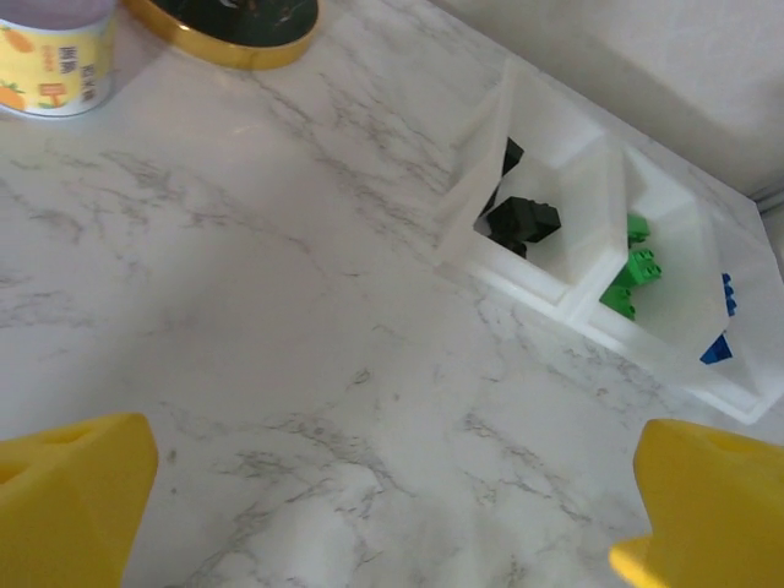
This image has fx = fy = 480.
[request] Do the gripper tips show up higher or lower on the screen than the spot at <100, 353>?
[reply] In the image, the gripper tips appear lower than the spot at <100, 353>.
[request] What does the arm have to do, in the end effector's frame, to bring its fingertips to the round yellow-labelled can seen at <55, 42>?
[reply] Go 16.8 cm to the left, 6.5 cm up and 19.1 cm forward.
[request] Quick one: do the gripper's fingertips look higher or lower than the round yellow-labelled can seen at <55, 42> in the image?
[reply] In the image, the gripper's fingertips appear lower than the round yellow-labelled can seen at <55, 42>.
